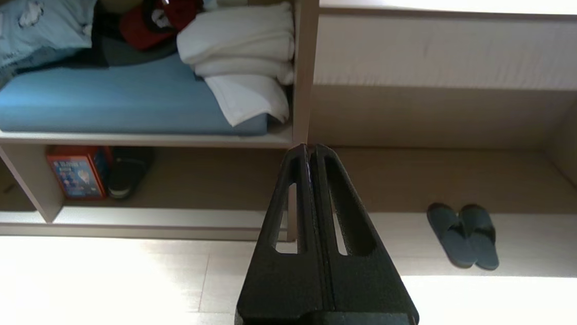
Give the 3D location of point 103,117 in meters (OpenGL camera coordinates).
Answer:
(-0.471, 0.114, -0.835)

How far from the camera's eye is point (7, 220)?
3.543 feet

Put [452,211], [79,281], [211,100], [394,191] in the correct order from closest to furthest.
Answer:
[211,100] → [79,281] → [452,211] → [394,191]

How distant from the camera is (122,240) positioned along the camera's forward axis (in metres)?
1.114

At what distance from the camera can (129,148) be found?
1.231 m

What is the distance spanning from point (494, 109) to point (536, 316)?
793 mm

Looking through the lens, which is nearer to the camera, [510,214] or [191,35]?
[191,35]

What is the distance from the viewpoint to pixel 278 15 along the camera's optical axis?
91.7 cm

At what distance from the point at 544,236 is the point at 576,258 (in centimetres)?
10.5

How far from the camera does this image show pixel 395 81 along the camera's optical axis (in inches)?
28.15

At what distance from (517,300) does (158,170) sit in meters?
1.274

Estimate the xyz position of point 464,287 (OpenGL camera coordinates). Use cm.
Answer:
(54.5, -38.7, -103.9)

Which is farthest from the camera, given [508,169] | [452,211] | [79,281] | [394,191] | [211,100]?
[508,169]

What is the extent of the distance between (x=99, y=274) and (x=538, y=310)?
4.384ft

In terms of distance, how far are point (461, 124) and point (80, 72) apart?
4.655 feet

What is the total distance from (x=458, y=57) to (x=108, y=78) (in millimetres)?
864

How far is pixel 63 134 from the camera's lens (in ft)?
2.806

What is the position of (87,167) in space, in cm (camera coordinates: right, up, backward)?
(-64.9, -1.6, -105.8)

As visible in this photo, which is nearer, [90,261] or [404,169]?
[90,261]

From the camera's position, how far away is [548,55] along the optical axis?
2.340 feet

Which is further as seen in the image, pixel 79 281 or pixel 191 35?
pixel 79 281

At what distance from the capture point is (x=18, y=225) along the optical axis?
3.551 ft

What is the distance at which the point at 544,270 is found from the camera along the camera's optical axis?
1.090 metres
